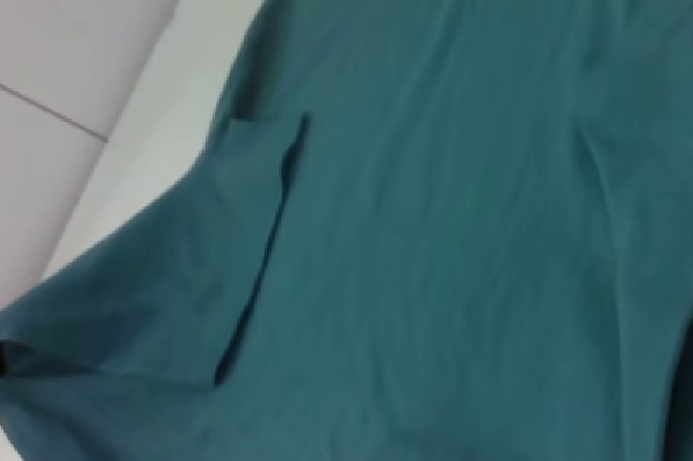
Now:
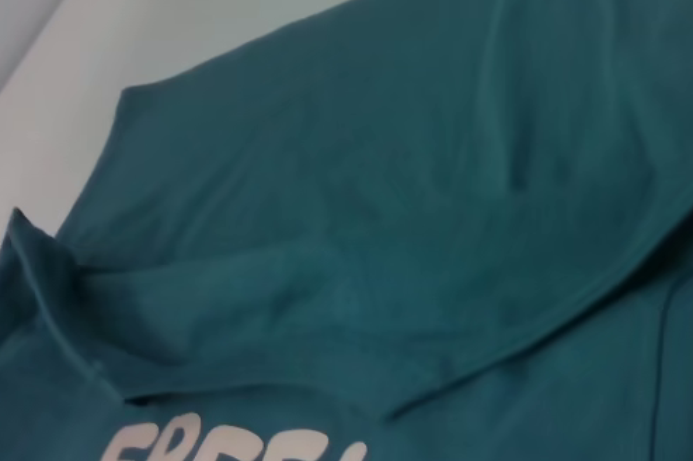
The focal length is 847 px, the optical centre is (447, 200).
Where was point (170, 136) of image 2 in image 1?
out of view
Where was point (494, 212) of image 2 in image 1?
out of view
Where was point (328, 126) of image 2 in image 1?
out of view
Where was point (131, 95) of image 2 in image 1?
out of view
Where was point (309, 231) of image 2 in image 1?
out of view
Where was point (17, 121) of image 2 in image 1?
out of view
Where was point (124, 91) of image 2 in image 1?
out of view
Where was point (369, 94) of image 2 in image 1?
out of view
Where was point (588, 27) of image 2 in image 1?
out of view
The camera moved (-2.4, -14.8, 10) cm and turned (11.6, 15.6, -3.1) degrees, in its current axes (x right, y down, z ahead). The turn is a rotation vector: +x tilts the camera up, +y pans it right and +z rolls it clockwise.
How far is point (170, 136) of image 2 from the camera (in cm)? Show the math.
In image 1: out of view, so can't triangulate
Depth by eye ≈ 63.1 cm
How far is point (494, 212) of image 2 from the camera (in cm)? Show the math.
In image 1: out of view, so can't triangulate
Depth by eye ≈ 37.7 cm
